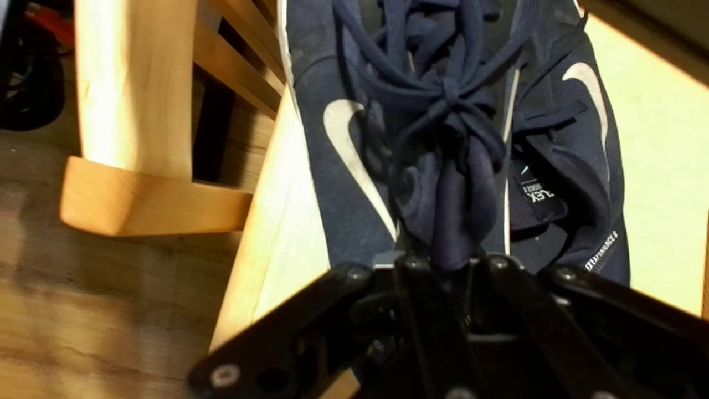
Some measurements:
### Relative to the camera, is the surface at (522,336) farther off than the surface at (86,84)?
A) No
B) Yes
A) No

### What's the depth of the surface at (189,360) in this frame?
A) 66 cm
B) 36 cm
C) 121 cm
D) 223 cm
C) 121 cm

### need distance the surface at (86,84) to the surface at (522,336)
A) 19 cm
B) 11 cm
A) 19 cm

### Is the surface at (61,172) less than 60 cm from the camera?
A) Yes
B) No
B) No

